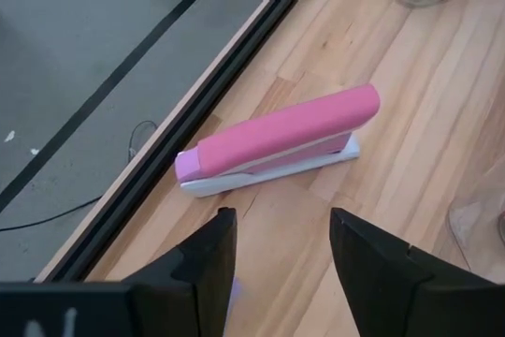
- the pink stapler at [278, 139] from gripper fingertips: 130 millimeters
